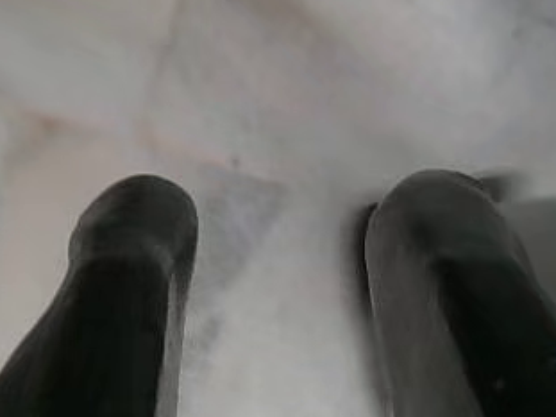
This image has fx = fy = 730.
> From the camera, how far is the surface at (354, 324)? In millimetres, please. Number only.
612
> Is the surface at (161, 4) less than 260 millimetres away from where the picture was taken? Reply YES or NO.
NO.
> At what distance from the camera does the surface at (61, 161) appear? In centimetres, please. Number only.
60.9
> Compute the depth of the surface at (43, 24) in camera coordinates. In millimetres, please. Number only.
591
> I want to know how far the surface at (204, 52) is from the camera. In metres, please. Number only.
0.589
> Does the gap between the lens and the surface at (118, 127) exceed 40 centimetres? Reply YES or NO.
YES.
